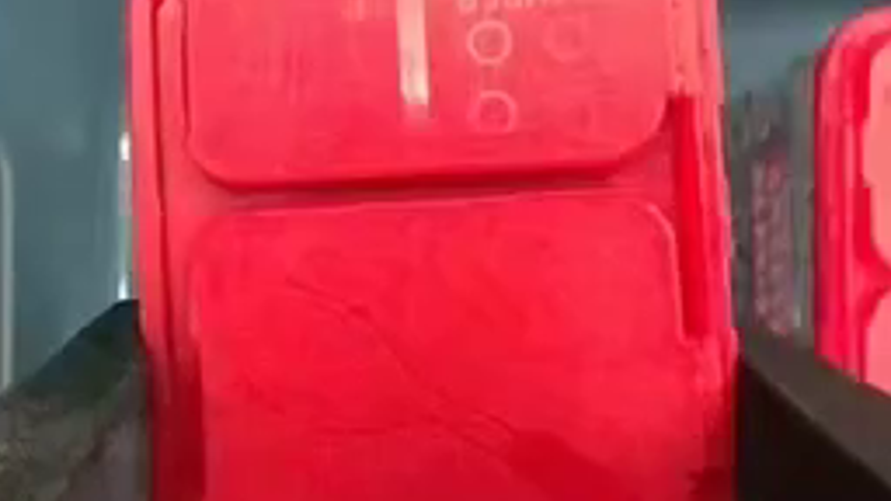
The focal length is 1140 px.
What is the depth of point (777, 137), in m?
0.178
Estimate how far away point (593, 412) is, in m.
0.086
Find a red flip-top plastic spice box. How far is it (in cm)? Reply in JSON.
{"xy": [436, 283], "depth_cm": 8.8}
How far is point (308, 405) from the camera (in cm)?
8.8
